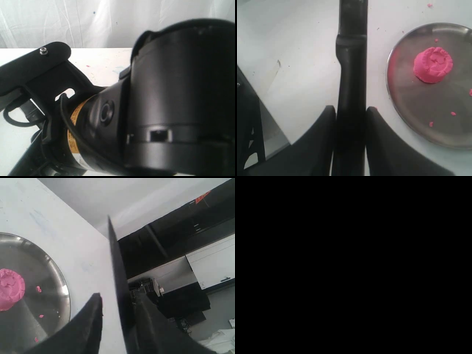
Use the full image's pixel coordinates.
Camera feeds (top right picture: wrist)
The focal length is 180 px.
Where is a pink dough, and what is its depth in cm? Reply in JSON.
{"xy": [432, 65], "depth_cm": 36.7}
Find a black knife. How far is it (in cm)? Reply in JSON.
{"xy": [352, 73], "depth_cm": 11.1}
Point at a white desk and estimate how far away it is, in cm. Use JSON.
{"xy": [302, 54], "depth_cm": 43.0}
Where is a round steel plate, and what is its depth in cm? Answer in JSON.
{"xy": [413, 110], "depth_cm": 35.7}
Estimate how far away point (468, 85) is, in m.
0.376
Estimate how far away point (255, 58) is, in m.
0.430
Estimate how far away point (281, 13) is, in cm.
47.9
